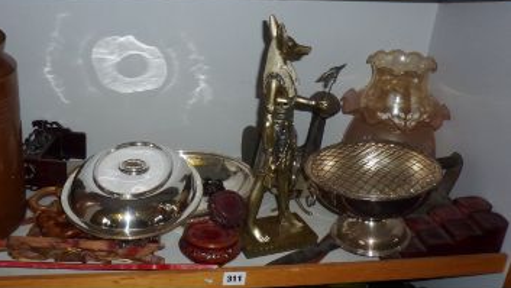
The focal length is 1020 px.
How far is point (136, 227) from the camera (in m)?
1.68
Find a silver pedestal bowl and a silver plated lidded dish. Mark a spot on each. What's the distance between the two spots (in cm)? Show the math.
Silver pedestal bowl: pixel (371, 191), depth ≈ 176.7 cm
Silver plated lidded dish: pixel (132, 191), depth ≈ 169.2 cm
Offset across the image ≈ 41.2 cm
Depth offset = 176.7 - 169.2 = 7.5 cm
Total distance = √(offset across the image² + depth offset²) = √(41.2² + 7.5²) = 41.9 cm
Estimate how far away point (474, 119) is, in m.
1.80
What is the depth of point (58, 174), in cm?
185.3
